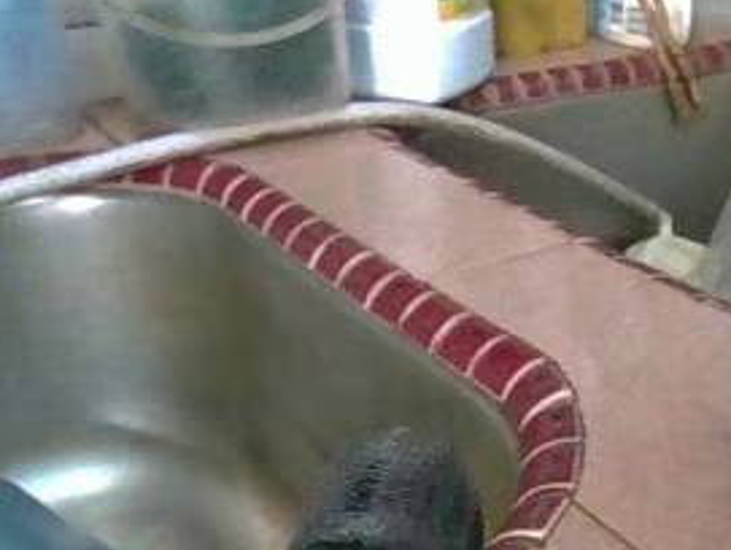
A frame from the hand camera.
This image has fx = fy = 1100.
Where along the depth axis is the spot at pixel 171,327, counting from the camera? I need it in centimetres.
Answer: 48.7
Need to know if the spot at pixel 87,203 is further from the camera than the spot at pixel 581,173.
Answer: No
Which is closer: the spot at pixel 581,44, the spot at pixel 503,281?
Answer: spot at pixel 503,281
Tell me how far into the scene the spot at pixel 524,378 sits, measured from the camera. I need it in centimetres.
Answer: 30.1
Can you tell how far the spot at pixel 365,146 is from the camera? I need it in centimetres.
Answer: 49.3
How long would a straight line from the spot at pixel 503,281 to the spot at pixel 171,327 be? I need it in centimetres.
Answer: 18.3
